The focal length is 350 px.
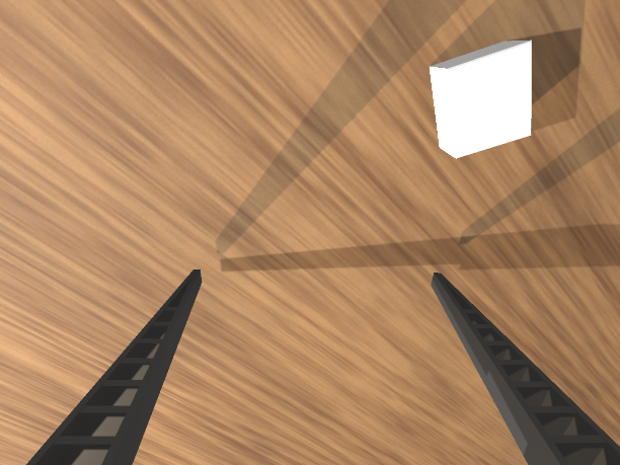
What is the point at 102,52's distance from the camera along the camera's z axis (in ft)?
0.328

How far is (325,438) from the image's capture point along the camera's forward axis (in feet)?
0.640

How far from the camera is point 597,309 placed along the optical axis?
0.162 metres

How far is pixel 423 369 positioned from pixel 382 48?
14.5cm

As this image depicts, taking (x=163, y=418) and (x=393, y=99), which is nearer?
(x=393, y=99)

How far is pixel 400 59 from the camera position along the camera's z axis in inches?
4.19

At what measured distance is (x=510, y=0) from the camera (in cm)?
10.1

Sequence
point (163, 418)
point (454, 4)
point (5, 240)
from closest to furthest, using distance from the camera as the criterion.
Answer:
point (454, 4)
point (5, 240)
point (163, 418)

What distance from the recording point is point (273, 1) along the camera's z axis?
9.7 cm

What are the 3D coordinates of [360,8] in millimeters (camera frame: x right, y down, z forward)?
(14, -64, 99)

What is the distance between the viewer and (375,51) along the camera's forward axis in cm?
10.5

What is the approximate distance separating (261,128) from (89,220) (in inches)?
2.81

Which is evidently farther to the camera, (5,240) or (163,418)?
(163,418)

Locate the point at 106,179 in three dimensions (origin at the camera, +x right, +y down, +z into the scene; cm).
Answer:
(-7.0, -1.8, 11.8)

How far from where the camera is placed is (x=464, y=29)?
0.104 m

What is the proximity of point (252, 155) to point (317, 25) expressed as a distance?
44 mm

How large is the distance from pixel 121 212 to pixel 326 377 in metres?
0.120
